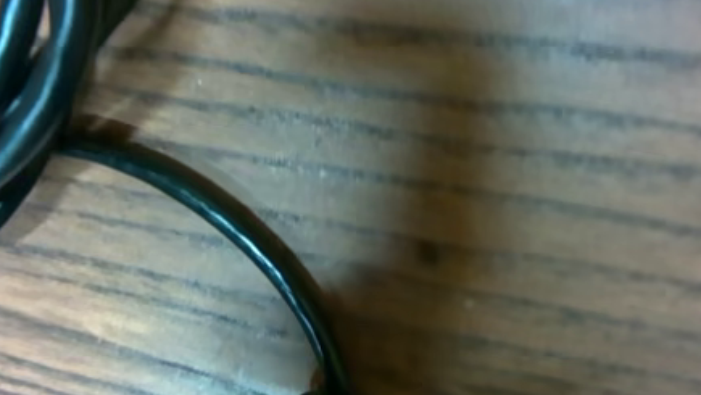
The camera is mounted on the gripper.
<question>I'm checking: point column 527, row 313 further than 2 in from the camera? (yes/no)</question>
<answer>Yes</answer>
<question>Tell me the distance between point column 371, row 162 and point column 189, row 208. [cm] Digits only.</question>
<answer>3.2</answer>
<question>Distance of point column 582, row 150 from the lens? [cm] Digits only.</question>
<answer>8.1</answer>
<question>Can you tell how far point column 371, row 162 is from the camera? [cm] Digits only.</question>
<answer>8.5</answer>
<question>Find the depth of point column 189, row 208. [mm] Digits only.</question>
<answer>90</answer>
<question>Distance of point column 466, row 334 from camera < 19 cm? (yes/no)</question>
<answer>Yes</answer>
